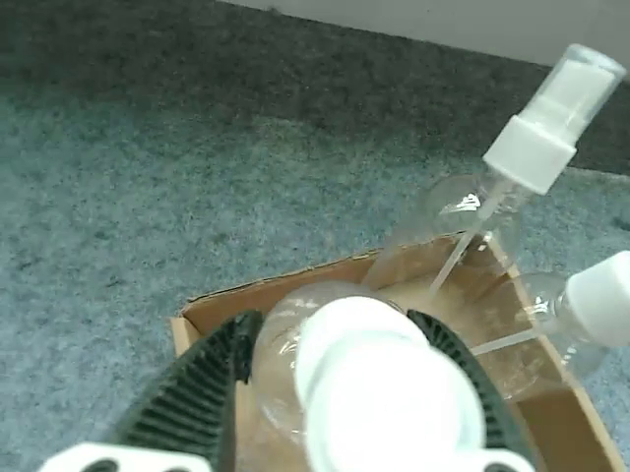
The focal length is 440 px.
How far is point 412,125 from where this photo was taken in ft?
0.950

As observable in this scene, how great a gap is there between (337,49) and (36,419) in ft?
0.895

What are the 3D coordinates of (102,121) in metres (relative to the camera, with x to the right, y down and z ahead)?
(-0.128, -0.066, 0.256)

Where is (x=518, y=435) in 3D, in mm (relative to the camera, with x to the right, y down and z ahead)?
(34, 36, 80)

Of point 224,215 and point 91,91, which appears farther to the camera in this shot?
point 91,91

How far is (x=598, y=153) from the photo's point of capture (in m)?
0.303

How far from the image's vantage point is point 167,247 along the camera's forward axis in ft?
0.755

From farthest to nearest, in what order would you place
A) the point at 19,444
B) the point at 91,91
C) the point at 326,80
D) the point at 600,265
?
the point at 326,80 > the point at 91,91 > the point at 19,444 > the point at 600,265

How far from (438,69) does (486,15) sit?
0.148 feet

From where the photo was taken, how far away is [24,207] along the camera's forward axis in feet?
0.748

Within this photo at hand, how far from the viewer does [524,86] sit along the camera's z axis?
0.321m

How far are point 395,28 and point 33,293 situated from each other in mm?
278

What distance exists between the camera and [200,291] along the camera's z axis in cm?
22.2

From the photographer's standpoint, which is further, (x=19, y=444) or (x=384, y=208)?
(x=384, y=208)

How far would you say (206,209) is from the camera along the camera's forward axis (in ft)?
0.794

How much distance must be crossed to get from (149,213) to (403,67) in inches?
7.73

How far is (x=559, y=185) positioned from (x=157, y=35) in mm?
277

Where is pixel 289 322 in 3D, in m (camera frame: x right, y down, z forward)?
(-0.008, 0.020, 0.104)

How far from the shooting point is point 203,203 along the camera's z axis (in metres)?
0.244

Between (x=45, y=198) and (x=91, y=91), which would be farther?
(x=91, y=91)

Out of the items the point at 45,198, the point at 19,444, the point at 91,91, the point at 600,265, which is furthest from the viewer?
the point at 91,91

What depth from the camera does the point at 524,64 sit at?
330 mm

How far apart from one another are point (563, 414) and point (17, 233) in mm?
270
